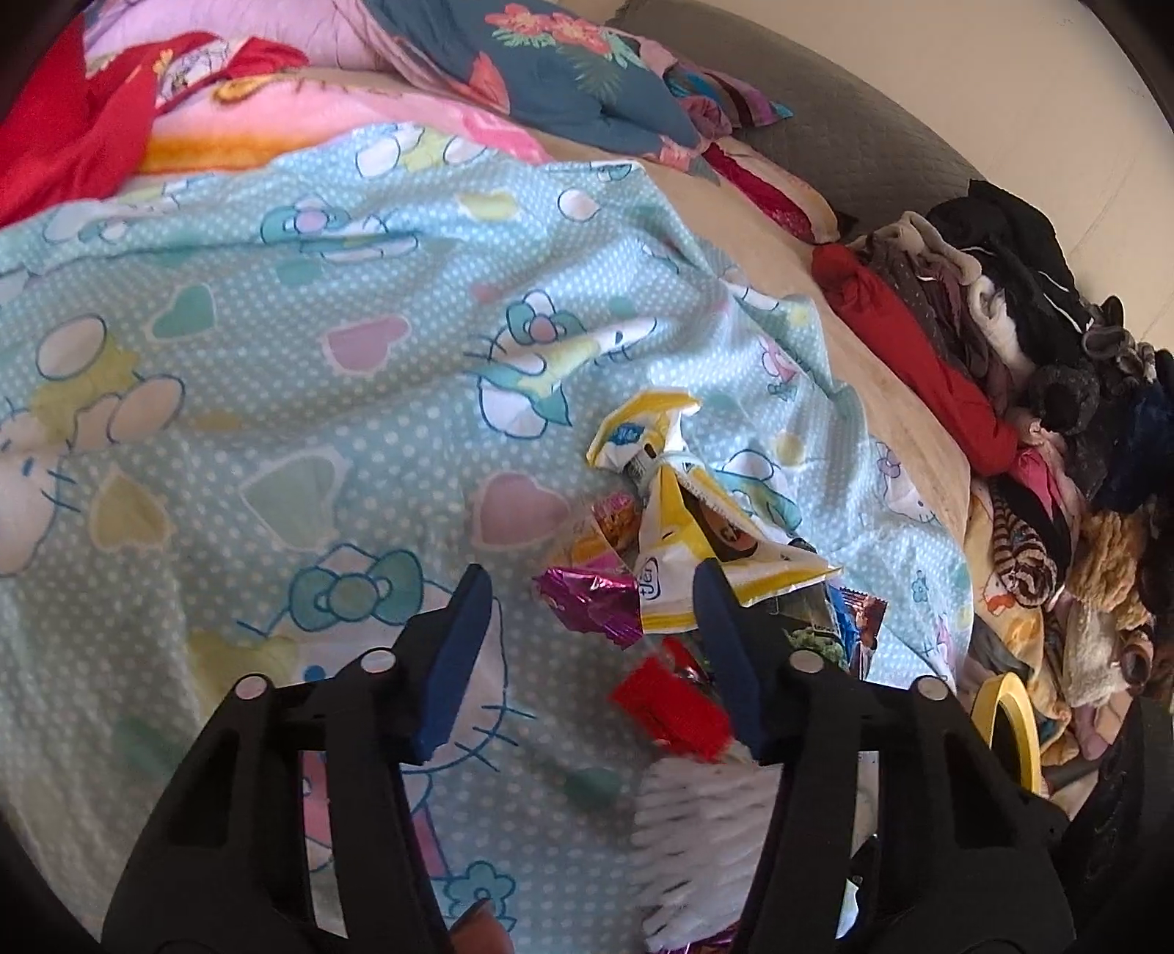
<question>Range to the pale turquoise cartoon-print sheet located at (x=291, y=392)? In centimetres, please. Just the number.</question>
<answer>13.8</answer>
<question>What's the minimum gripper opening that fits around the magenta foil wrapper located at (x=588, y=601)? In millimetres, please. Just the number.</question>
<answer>25</answer>
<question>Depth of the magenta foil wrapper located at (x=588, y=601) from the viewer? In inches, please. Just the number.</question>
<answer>4.6</answer>
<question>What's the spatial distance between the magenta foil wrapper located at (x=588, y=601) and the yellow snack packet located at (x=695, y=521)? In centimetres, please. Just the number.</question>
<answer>5.5</answer>
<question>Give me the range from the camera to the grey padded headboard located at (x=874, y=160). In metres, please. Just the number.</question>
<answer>0.930</answer>
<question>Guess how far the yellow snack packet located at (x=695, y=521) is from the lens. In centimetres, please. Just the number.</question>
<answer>15.3</answer>
